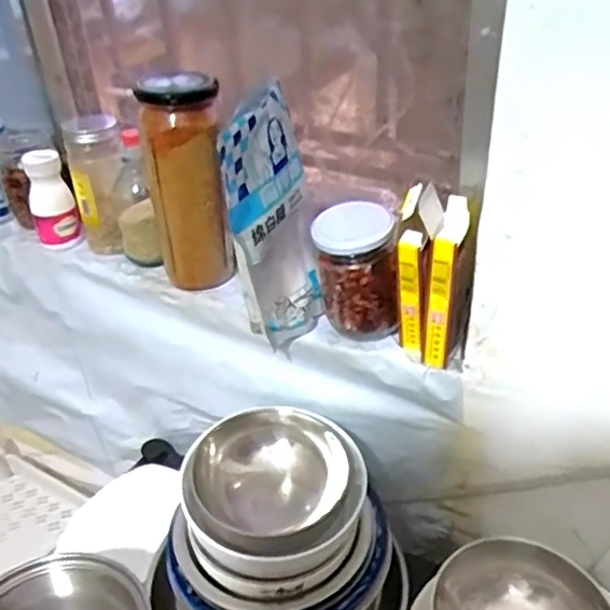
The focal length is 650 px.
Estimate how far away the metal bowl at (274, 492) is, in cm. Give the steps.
Edges: (182, 492), (367, 492)
Physical size ~ 16.6 cm
Apparent size = 367 - 182 = 185 px
Distance = focal length * physical size / apparent size = 650 * 16.6 / 185 = 58.3 cm
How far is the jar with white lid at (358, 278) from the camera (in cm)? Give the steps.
Edges: (351, 201), (357, 340)
Physical size ~ 12.7 cm
Apparent size = sqrt((357 - 351)**2 + (340 - 201)**2) = 139 px
Distance = focal length * physical size / apparent size = 650 * 12.7 / 139 = 59.4 cm
